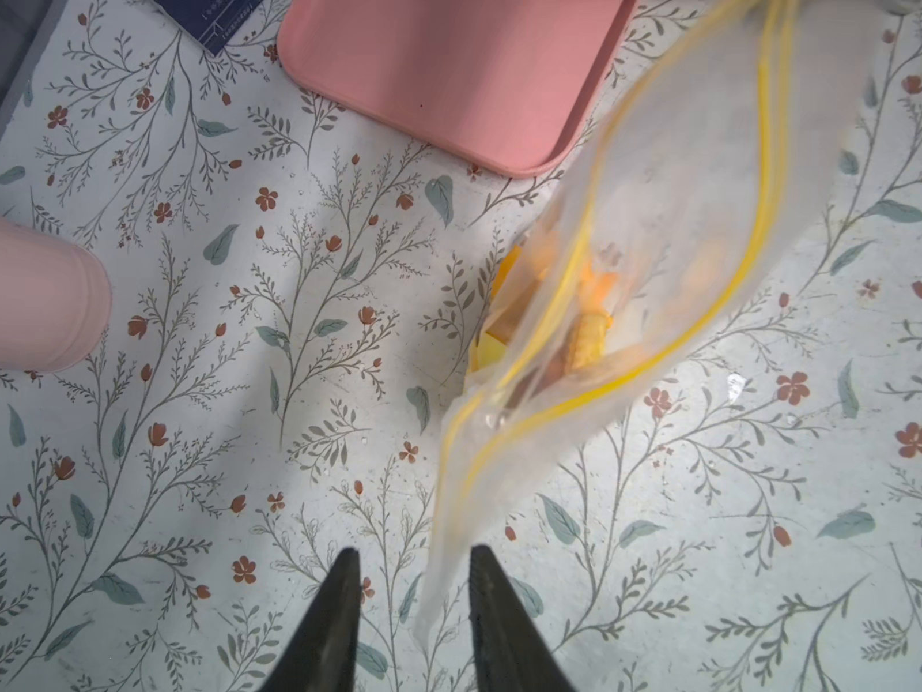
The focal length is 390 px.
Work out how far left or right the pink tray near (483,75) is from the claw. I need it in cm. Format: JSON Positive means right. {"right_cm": 4.9}
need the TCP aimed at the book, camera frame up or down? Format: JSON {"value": "up"}
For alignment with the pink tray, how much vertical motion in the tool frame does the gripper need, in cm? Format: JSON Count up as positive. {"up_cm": 12.3}
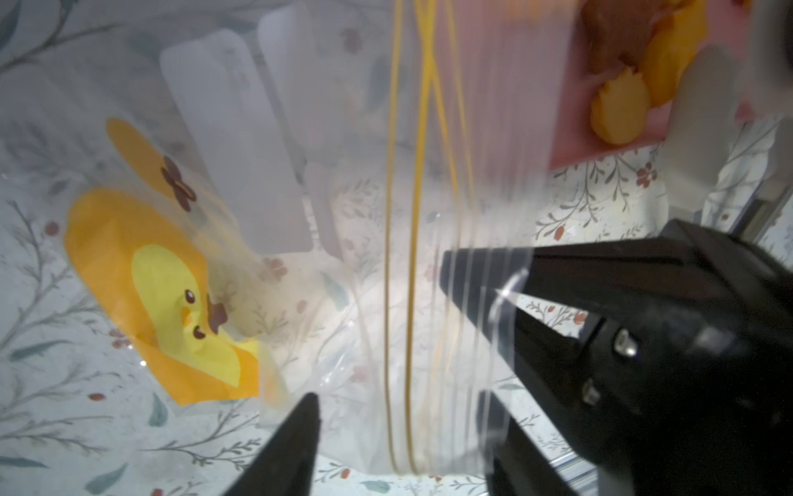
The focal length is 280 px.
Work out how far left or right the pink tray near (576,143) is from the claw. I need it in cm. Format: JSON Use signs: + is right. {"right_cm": 12.2}
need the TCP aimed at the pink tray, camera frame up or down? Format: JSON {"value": "up"}
